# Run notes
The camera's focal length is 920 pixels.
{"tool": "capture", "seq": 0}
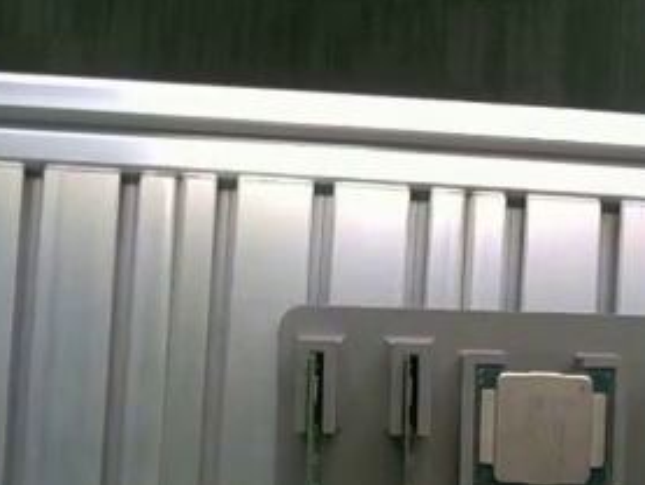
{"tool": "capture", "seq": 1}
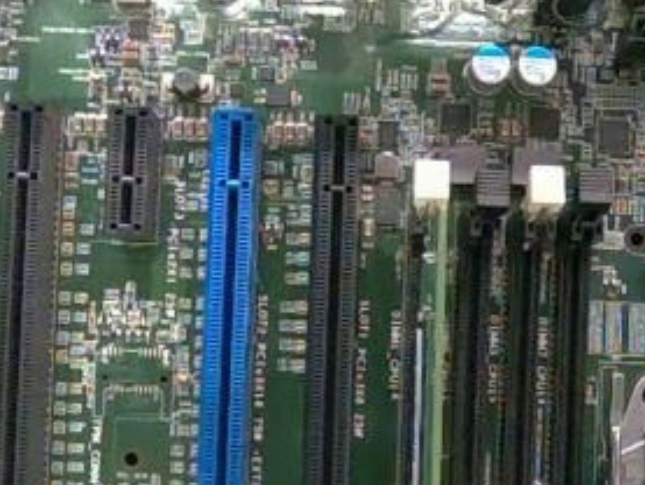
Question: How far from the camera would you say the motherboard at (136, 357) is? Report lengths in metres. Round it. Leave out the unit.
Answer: 0.19

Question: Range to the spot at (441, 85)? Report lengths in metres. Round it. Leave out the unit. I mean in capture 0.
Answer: 1.25

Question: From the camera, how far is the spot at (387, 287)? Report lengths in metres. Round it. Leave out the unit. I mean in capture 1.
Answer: 0.19

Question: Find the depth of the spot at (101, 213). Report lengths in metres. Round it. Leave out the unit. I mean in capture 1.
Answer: 0.19

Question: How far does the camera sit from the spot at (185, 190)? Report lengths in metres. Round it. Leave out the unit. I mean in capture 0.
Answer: 0.39

